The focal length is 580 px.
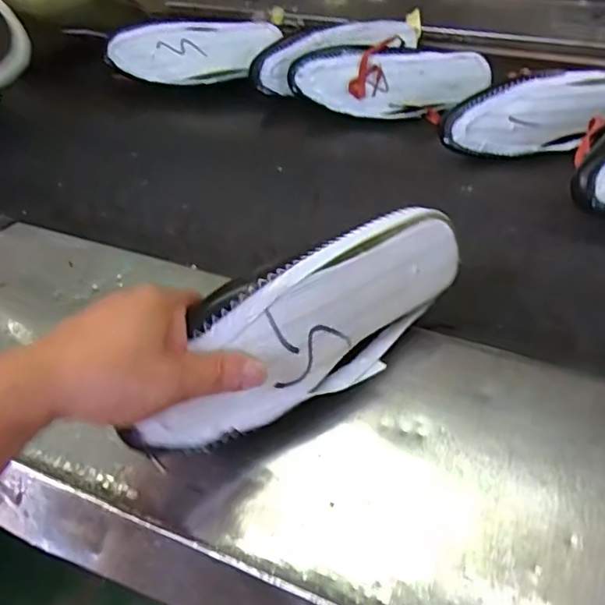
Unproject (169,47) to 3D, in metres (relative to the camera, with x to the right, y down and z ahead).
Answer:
(-0.204, -0.391, 0.890)

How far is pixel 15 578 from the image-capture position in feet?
3.43

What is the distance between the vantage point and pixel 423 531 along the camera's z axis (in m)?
0.35

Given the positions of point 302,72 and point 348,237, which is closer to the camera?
point 348,237

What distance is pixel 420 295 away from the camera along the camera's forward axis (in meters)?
0.43

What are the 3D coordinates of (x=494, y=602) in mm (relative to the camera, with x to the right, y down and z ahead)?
(106, 166, 320)

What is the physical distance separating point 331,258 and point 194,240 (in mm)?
283

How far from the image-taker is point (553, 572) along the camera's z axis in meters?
0.33

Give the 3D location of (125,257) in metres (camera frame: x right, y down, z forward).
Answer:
(-0.176, -0.044, 0.574)

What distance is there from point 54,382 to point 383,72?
2.159 feet

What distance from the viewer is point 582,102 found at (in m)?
0.71

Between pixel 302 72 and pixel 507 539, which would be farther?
pixel 302 72

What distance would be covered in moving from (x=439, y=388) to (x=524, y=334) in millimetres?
133

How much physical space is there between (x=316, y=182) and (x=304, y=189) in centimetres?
2.1

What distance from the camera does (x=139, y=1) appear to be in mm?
974

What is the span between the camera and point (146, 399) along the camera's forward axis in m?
0.30

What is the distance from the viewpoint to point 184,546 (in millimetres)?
348

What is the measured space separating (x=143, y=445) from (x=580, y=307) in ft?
1.30

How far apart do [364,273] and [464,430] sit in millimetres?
127

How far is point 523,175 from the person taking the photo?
0.72m

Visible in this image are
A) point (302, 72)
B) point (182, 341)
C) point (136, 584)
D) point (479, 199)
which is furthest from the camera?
point (302, 72)

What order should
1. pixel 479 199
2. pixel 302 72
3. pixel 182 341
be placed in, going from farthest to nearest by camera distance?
pixel 302 72, pixel 479 199, pixel 182 341

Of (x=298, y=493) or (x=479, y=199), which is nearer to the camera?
(x=298, y=493)
